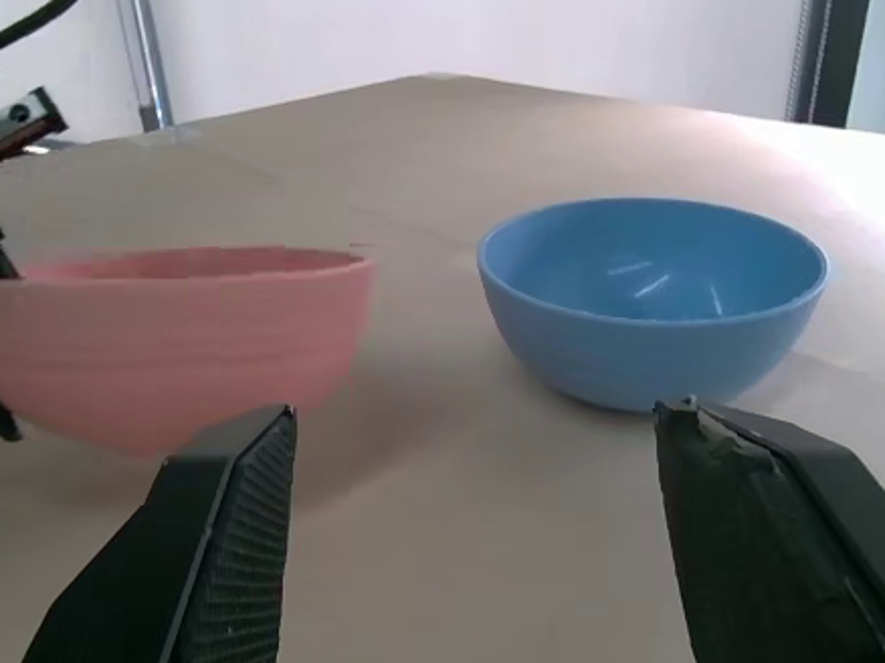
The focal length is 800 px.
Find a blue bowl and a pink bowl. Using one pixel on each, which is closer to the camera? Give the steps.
Blue bowl: pixel (637, 304), depth ≈ 35.9 cm
Pink bowl: pixel (53, 354), depth ≈ 23.5 cm
Depths: 23.5 < 35.9
Answer: pink bowl
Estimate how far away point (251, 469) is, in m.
0.078
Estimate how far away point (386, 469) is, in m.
0.288
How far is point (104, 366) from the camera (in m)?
0.236
